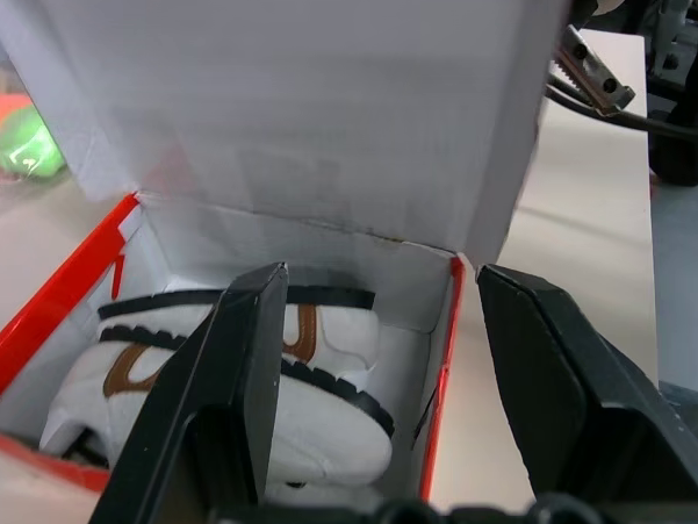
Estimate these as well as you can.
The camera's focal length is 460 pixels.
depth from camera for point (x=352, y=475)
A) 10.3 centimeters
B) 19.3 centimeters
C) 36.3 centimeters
B)
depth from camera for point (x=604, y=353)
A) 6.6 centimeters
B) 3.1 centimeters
A)
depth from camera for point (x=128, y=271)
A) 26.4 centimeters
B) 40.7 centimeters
A)
